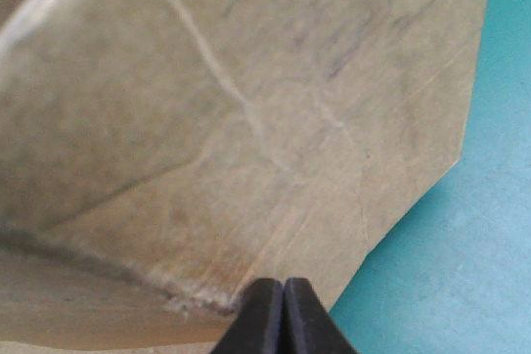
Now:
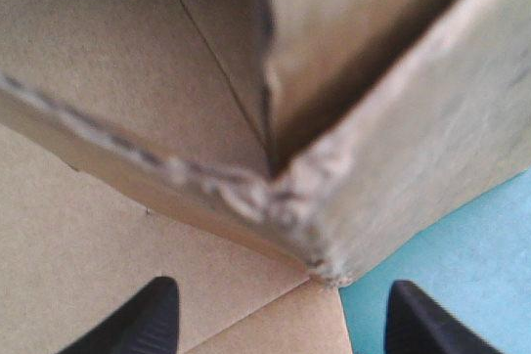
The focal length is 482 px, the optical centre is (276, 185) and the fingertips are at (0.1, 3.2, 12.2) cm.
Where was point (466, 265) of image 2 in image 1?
[412, 285]
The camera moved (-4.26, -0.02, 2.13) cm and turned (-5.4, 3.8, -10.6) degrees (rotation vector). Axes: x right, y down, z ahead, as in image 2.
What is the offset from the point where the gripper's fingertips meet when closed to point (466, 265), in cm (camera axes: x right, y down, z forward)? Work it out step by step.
In image 1: (412, 285)
Lens distortion: small
With the camera's turn undone = (412, 285) rotated by (5.4, -3.8, 10.6) degrees = (360, 257)
Parallax in x = 360 - 466 = -106 px
Pixels from centre = 360 - 276 = 84 px
Depth = (focal length * move right - pixels from centre * move ahead) / parallax = (482 * (-4.26) - 84 * 2.13) / (-106) = (-2053.32 - 178.92) / (-106) = -2232.24 / (-106) = 21.1 cm
Right of the camera = (x - centre x) * depth / focal length = (466 - 276) * 21.1 / 482 = 8.3 cm
Down from the camera = (y - centre y) * depth / focal length = (265 - 185) * 21.1 / 482 = 3.5 cm
From the fingertips = (right, down, depth) - fingertips = (8.3, 3.5, 21.1) - (0.1, 3.2, 12.2) = (8.2, 0.3, 8.9) cm
Is that point where the fingertips would close? no
